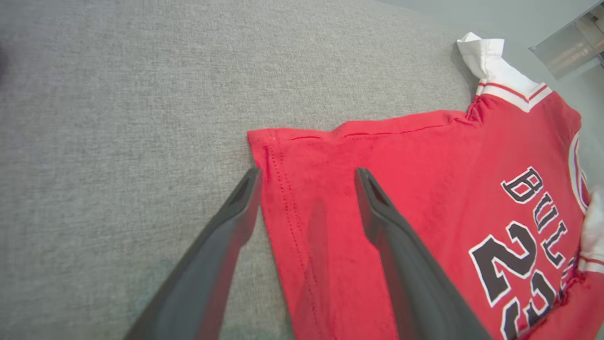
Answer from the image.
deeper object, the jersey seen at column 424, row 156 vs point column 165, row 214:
the jersey seen at column 424, row 156
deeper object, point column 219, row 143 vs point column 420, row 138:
point column 420, row 138
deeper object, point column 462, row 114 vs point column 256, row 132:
point column 462, row 114
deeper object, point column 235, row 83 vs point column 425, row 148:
point column 425, row 148
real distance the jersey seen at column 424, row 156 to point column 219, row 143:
14.7 cm
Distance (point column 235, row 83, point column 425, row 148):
14.7 cm
